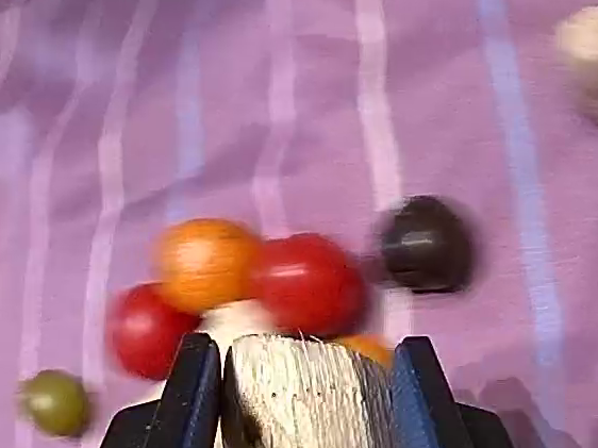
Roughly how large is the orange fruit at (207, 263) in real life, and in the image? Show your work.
Actual span ≈ 2.8 cm
Endpoints: (207, 218), (207, 311)
Apparent span = 311 − 218 = 93 px
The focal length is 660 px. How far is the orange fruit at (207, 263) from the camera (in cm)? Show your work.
Depth = focal length × actual span / apparent span = 660 × 2.8 / 93 = 19.9 cm
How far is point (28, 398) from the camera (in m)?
0.224
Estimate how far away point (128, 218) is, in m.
0.262
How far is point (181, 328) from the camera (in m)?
0.201
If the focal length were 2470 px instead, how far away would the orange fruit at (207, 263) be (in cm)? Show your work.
Depth = focal length × actual span / apparent span = 2470 × 2.8 / 93 = 74.4 cm
